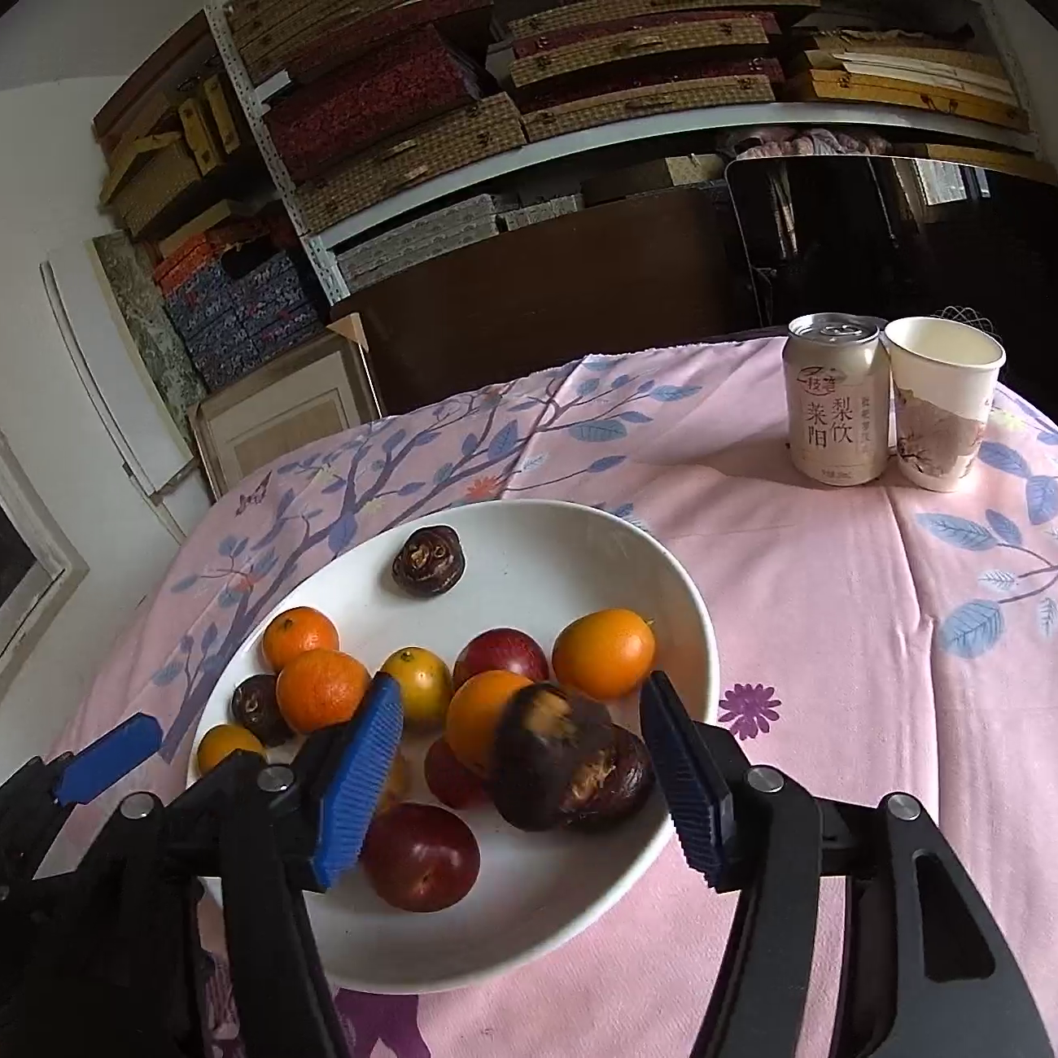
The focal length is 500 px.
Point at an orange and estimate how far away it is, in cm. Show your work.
Position in the image: (603, 655)
Edge pixels: (553, 654), (653, 654)
Span in the image = 653 − 553 = 100 px
True span ≈ 3.9 cm
Depth = focal length × true span ÷ span in the image = 500 × 3.9 ÷ 100 = 19.5 cm
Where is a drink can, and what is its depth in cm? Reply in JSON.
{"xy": [834, 358], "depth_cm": 20.6}
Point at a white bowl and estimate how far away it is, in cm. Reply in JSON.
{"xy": [544, 563], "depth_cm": 27.0}
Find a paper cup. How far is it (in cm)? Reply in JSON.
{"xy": [937, 435], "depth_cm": 19.2}
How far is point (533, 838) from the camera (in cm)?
16.3
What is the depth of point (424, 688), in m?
0.199
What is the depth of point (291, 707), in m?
0.201
